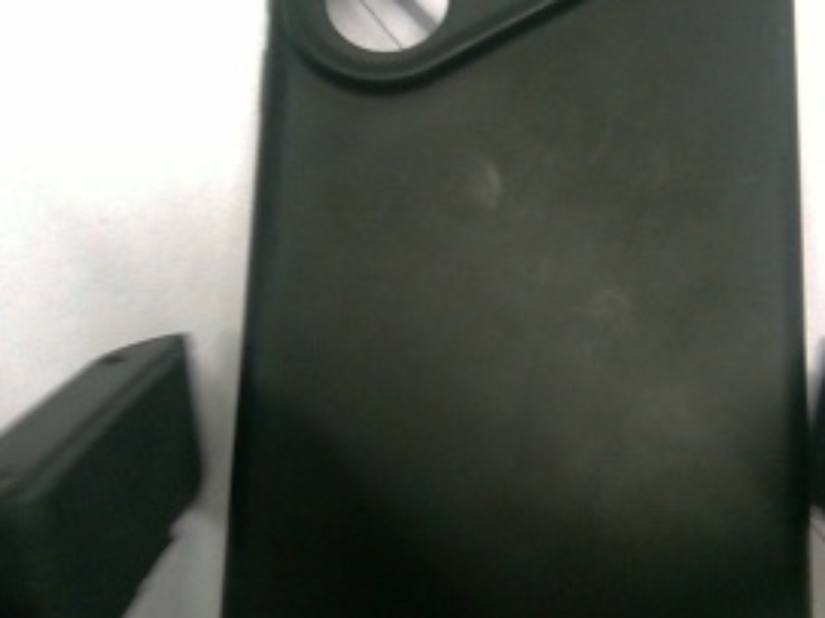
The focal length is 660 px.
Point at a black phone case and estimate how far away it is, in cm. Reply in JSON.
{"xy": [516, 525], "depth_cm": 8.4}
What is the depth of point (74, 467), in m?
0.061
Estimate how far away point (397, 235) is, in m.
0.088
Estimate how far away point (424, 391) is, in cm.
8.6
